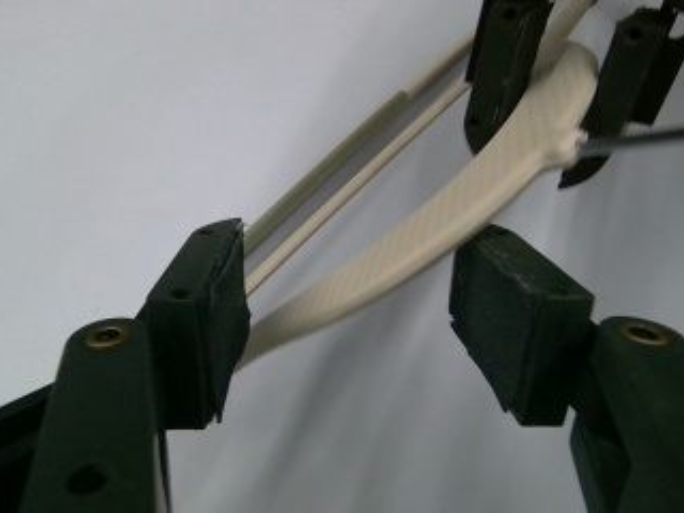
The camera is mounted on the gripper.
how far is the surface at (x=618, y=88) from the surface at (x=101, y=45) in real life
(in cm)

roughly 30.6 cm

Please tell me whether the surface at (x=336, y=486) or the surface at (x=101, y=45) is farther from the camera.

the surface at (x=101, y=45)

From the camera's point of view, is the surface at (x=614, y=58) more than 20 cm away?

no

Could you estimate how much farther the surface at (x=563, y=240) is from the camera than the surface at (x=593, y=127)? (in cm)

roughly 7.0 cm

